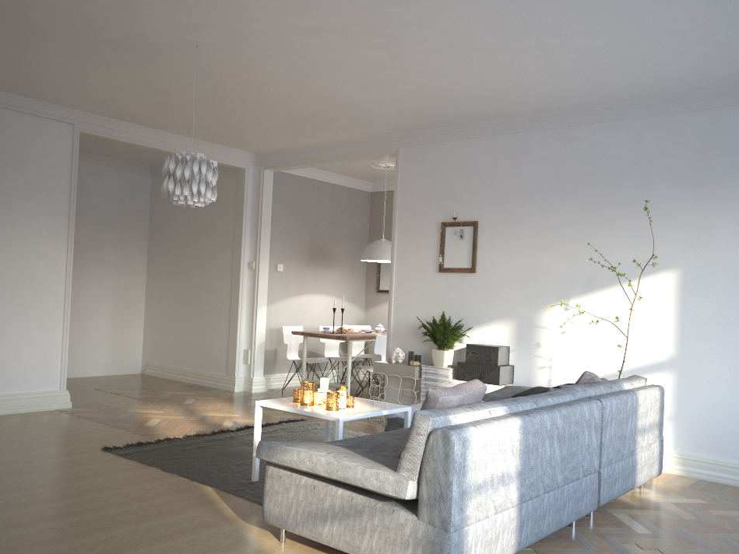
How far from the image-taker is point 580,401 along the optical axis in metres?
3.63

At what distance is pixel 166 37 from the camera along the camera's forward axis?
448cm

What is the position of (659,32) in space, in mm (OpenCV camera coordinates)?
(1663, -1405, 3965)

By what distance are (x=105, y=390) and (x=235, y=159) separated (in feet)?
9.77

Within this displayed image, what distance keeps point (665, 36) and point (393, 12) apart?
5.24 ft

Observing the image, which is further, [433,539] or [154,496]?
[154,496]

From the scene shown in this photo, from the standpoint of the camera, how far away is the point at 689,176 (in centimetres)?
506

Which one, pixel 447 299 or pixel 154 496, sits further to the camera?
pixel 447 299

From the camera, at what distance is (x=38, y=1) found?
13.2ft

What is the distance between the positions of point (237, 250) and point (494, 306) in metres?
3.42

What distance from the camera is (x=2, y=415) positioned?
19.8 ft

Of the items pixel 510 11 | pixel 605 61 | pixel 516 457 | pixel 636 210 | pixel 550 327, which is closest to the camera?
pixel 516 457

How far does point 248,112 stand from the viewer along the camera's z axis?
6240mm

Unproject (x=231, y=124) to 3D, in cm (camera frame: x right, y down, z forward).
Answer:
(-134, -148, 674)

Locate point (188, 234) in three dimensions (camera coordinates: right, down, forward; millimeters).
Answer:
(-2301, -537, 8805)

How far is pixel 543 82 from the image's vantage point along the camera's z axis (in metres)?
4.97

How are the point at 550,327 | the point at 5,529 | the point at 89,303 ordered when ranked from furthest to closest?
the point at 89,303, the point at 550,327, the point at 5,529

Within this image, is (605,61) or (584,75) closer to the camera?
(605,61)

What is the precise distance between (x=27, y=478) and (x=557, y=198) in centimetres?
436

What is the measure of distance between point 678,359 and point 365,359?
5.29 meters

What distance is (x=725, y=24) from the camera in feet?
12.5

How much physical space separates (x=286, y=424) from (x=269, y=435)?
51 centimetres

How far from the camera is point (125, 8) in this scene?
13.3 ft
